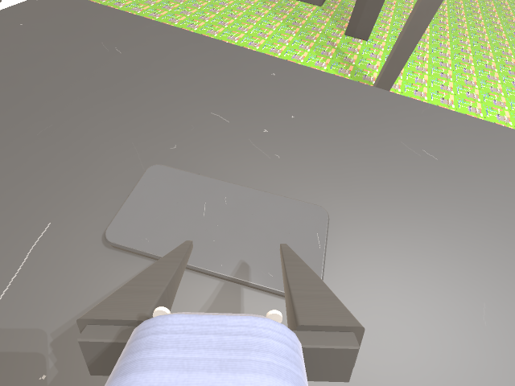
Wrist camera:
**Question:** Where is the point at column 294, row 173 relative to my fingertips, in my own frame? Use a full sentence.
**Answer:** Relative to the gripper's fingertips, the point at column 294, row 173 is positioned 1.8 inches right, 0.5 inches up and 3.8 inches forward.

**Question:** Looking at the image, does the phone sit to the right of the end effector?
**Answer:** no

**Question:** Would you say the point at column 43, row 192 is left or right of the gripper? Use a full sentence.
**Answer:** The side of the gripper that the point at column 43, row 192 is on is the left.

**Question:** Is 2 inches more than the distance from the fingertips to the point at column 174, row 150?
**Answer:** no

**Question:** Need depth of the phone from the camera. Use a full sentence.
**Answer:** The z-distance from the camera to the phone is 7.2 inches.

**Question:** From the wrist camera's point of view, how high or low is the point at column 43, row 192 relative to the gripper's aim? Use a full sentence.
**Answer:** In the end effector frame, the vertical misalignment between the approach axis and the point at column 43, row 192 is 0.3 inches up.

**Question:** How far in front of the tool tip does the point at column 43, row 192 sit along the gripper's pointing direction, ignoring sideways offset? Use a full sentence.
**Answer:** The forward distance from the fingertips along the approach axis to the point at column 43, row 192 is 2.3 inches.

